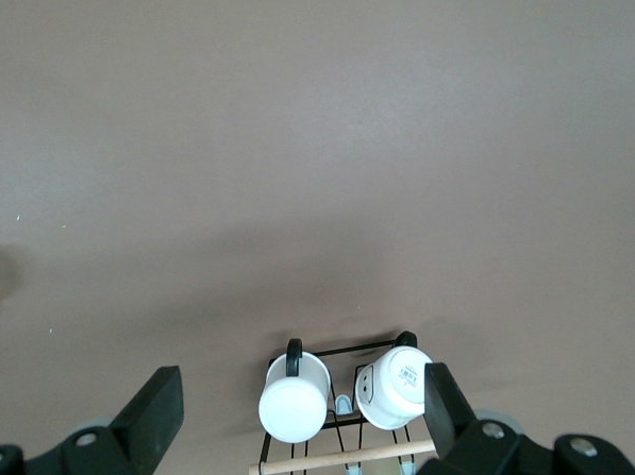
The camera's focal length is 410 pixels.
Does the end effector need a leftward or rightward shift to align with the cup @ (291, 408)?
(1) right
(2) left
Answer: (2)
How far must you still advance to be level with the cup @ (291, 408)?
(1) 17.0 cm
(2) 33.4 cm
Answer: (2)
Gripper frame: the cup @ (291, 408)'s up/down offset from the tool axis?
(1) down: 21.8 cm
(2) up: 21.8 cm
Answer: (1)
